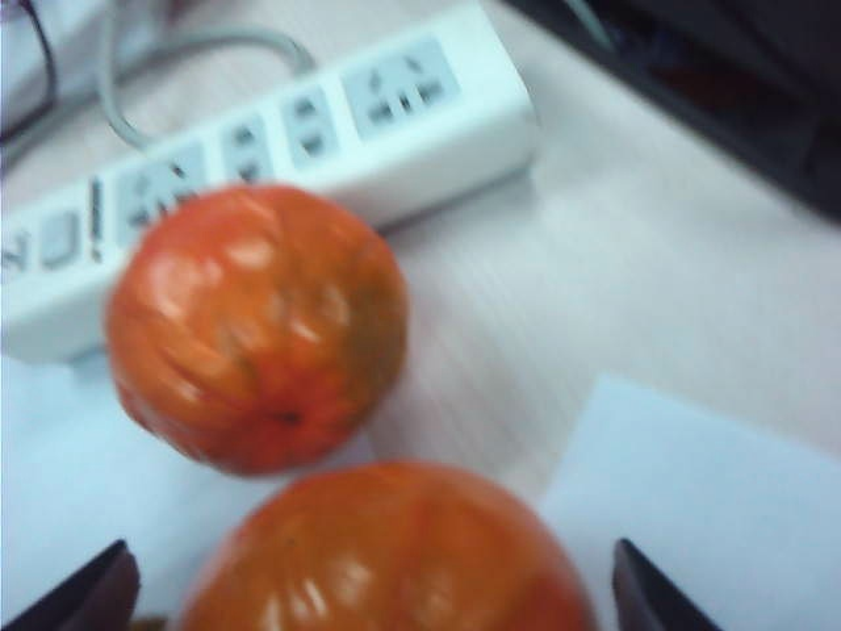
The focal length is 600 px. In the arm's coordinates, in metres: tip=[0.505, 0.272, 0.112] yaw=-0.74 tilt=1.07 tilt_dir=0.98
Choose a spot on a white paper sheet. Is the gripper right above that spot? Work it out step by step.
White paper sheet: at (731, 505)
Spot straight below the gripper: (372, 546)
Error right in the picture ~ 0.066 m
Error up in the picture ~ 0.018 m
Picture right, in the arm's axes = (cos(yaw), sin(yaw)) = (cos(-0.74), sin(-0.74)) = (0.738, -0.674)
Picture up, in the arm's axes = (-sin(yaw), cos(yaw)) = (0.674, 0.738)
Move = error right * picture right + error up * picture up = 0.066 * (0.738, -0.674) + 0.018 * (0.674, 0.738) = (0.061, -0.031) m
Goal = tip + move = (0.505, 0.272) + (0.061, -0.031) = (0.566, 0.241) m
Distance to move = sqrt(0.061**2 + (-0.031)**2) = 0.068 m
Lined up (within 0.02 m)? 0.068 >= 0.02, so no
